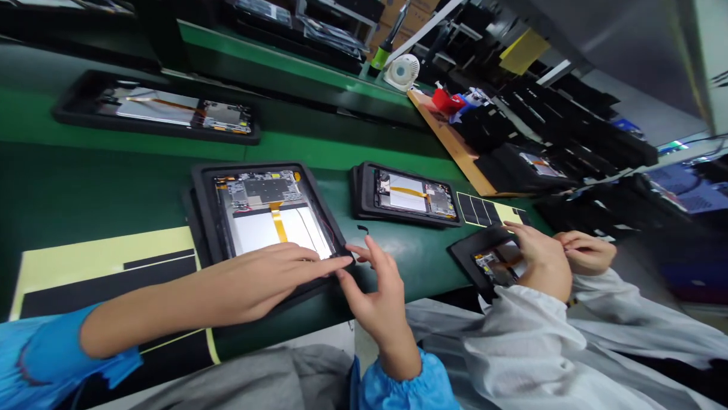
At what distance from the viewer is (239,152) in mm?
336

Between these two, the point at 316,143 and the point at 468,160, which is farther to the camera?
the point at 468,160

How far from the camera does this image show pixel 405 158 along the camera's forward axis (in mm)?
551

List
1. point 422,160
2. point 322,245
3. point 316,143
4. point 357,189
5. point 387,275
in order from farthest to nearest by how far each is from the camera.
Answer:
point 422,160 > point 316,143 > point 357,189 > point 322,245 > point 387,275

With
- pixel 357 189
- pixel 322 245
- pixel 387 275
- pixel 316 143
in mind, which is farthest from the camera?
pixel 316 143

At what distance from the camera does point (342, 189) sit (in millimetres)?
394

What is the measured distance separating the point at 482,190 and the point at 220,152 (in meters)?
0.685

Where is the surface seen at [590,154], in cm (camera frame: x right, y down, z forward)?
(71.9, -21.0, 59.4)

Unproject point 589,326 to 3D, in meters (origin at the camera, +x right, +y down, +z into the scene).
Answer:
(0.504, 0.359, 0.435)

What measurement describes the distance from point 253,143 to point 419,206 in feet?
1.218

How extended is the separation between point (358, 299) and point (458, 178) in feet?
1.838

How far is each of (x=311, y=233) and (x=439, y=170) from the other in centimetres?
48.5

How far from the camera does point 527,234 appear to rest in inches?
15.94

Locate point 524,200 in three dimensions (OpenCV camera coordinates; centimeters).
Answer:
(63.2, -2.6, 74.1)

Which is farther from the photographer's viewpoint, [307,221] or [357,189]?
[357,189]

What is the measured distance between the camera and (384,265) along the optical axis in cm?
21.8

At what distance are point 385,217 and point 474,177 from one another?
1.425 feet

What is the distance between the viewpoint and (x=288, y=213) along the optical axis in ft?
0.884

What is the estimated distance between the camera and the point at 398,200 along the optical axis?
0.376 metres

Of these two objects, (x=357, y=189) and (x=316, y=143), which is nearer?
(x=357, y=189)

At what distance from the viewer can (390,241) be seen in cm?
36.6

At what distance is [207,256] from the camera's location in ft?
0.699

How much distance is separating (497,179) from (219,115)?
2.307 ft
